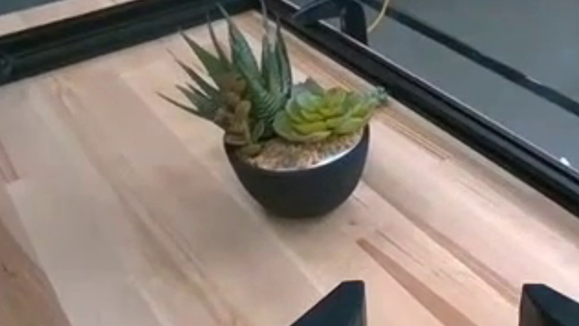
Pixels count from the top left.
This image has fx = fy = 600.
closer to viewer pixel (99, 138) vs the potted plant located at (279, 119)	potted plant located at (279, 119)
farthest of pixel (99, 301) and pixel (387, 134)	pixel (387, 134)
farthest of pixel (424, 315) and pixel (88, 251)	pixel (88, 251)
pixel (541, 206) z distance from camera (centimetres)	41.5
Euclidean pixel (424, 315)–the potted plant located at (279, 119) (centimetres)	16.1
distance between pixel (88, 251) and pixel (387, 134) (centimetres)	24.9
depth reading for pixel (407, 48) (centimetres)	251.7
